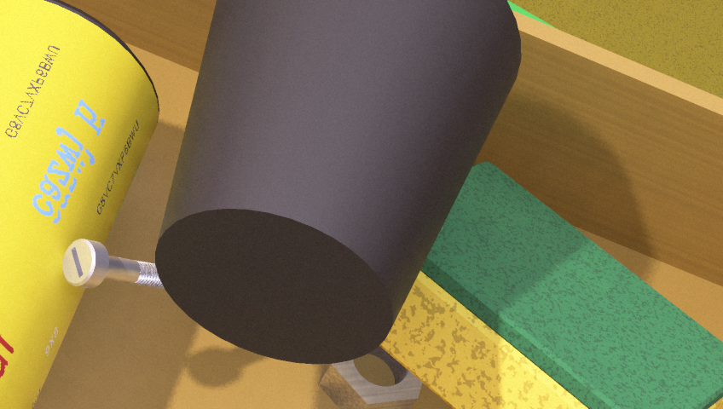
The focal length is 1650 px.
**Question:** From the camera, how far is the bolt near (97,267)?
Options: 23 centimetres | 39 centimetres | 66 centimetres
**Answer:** 39 centimetres

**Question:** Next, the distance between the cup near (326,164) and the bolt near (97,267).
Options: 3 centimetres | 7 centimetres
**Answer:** 7 centimetres

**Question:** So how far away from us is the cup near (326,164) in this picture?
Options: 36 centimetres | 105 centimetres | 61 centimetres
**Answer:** 36 centimetres

